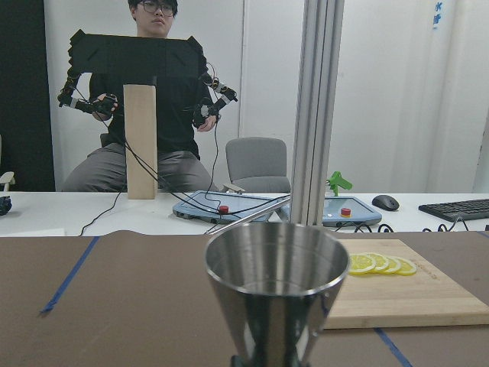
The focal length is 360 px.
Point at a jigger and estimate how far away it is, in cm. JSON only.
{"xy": [286, 261], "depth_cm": 21.4}
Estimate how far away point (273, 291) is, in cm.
21.6
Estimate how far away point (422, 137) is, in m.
2.647
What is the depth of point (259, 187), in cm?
217.9
